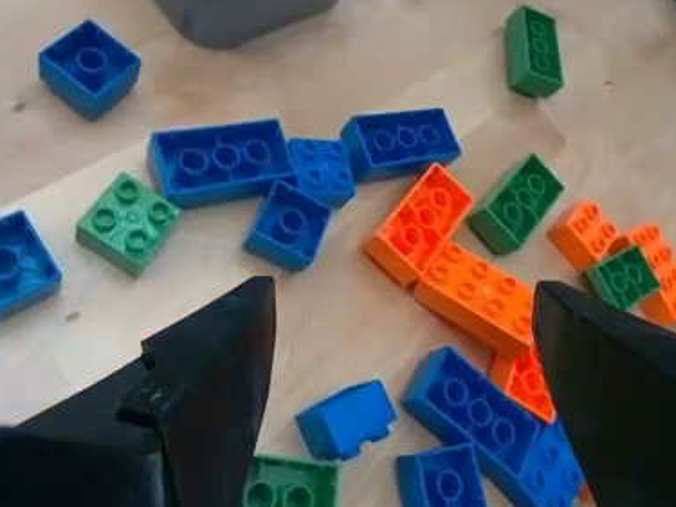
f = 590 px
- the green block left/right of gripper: Left.
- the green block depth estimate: 25.3 centimeters.
